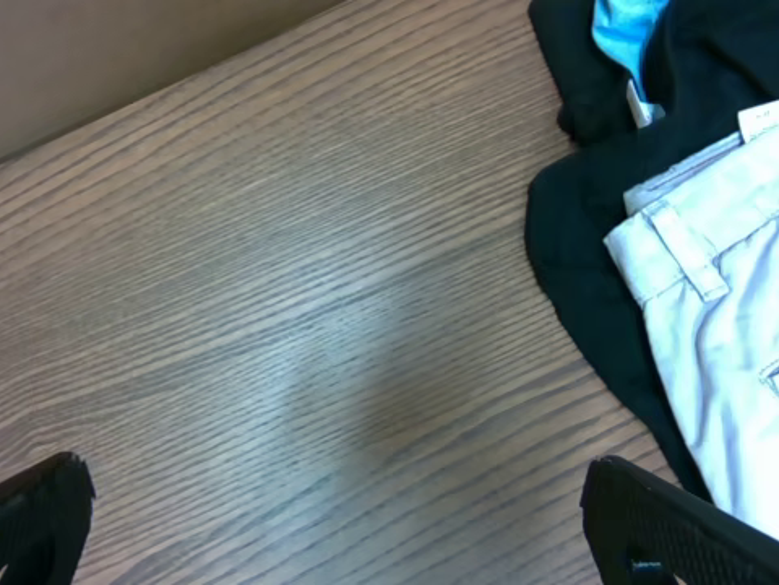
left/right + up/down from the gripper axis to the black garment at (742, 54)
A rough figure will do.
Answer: 8 inches to the right and 3 inches up
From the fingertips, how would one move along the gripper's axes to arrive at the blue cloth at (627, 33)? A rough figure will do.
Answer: 6 inches to the right, 3 inches up and 10 inches forward
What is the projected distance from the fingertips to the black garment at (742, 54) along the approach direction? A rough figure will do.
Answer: 9 inches
